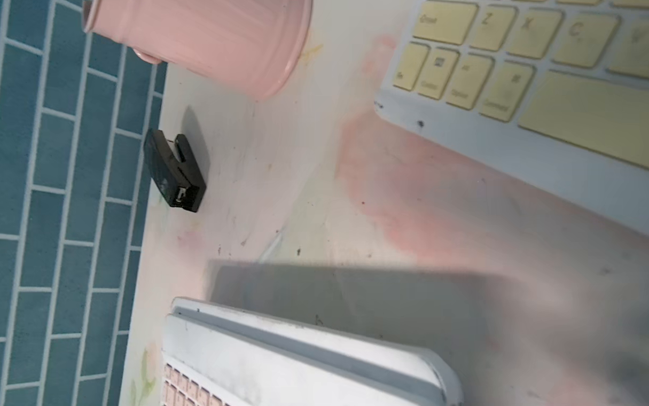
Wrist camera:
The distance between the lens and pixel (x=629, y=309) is 10 cm.
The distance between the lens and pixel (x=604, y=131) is 11 cm.
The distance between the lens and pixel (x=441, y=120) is 15 cm.
